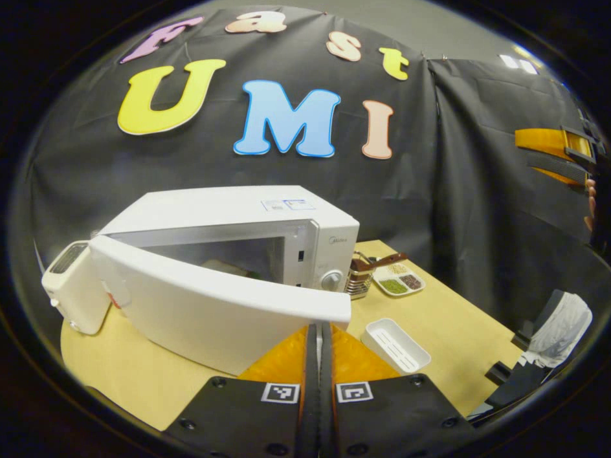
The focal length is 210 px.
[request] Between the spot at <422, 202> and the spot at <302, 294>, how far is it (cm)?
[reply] 99.2
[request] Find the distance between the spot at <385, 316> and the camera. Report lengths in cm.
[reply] 46.4
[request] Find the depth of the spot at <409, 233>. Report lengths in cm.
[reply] 96.4
